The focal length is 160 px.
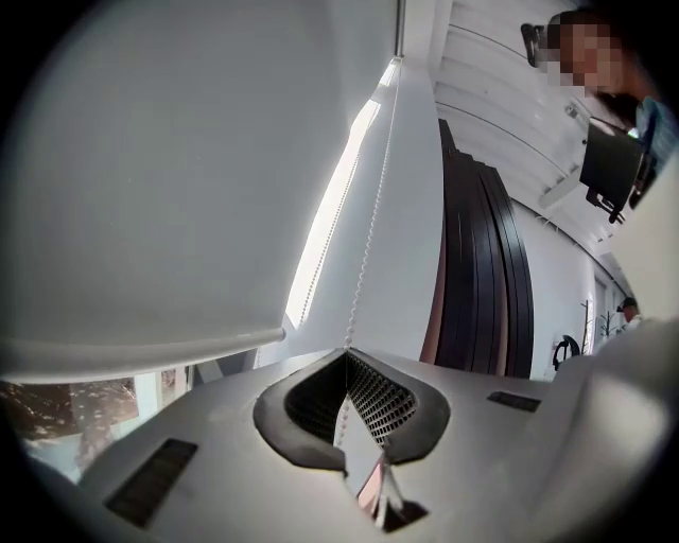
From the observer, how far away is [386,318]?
0.219 metres

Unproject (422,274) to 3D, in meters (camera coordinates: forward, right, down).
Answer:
(0.229, 0.122, 0.005)

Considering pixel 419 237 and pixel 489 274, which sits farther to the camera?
pixel 489 274

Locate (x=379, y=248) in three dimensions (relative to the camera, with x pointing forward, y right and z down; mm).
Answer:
(244, 57, -34)

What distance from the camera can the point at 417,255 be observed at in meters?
0.236

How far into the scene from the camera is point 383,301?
0.225m

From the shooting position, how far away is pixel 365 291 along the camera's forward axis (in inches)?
9.10

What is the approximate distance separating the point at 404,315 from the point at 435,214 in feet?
0.595

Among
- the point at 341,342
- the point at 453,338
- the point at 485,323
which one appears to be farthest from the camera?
the point at 485,323

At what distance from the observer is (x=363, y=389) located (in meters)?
0.083

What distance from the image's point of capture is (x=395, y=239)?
0.805 ft

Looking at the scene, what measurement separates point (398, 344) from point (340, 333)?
0.085m

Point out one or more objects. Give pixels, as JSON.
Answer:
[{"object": "person", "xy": [609, 95]}]

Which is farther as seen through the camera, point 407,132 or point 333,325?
point 407,132

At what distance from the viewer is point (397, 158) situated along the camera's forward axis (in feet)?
0.937

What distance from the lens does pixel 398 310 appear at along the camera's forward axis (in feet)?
0.723

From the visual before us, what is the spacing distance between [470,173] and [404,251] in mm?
568

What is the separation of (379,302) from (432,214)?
0.179 metres
